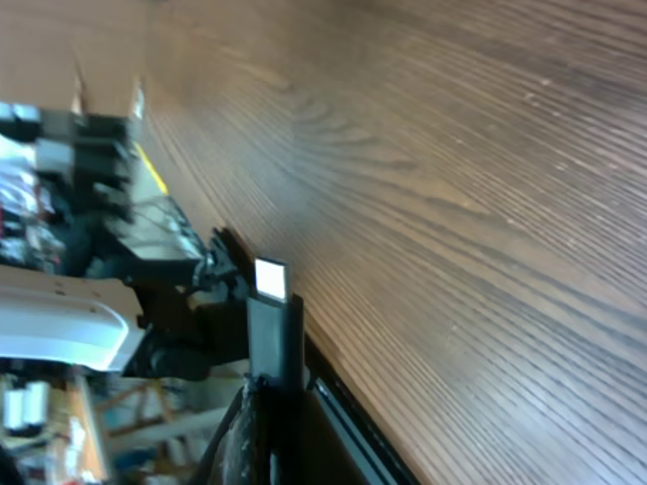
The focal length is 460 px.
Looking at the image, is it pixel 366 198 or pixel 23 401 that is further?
pixel 23 401

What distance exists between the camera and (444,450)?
33.2 centimetres

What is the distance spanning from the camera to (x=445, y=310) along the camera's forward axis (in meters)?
0.325

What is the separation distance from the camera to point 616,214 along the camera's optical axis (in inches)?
9.46

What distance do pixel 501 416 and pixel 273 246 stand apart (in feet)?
0.927

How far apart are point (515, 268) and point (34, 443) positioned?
200.3 cm

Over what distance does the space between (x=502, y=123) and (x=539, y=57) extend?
39 mm

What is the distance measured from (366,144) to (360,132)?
1.3 centimetres

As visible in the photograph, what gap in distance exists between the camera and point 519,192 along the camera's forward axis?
0.280 m

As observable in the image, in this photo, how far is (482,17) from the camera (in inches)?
11.49

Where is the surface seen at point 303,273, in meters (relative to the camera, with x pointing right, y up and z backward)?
(-0.021, -0.031, -0.458)

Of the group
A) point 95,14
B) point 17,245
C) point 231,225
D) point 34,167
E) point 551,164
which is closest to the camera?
point 551,164

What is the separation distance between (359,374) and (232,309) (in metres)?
0.149

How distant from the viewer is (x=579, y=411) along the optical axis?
0.848 feet

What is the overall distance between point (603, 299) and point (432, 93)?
169 mm

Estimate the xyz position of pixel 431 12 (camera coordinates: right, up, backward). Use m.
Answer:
(0.074, 0.158, -0.321)

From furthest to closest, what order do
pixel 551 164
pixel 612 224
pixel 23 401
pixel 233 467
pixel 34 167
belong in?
pixel 34 167
pixel 23 401
pixel 551 164
pixel 612 224
pixel 233 467

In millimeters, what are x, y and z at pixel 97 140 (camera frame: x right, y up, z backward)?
(-1828, 828, -3592)

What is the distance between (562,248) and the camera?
0.261m

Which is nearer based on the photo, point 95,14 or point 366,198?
point 366,198

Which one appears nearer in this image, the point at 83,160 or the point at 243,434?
the point at 243,434

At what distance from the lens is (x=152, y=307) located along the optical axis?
39.0cm

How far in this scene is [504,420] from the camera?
0.966ft
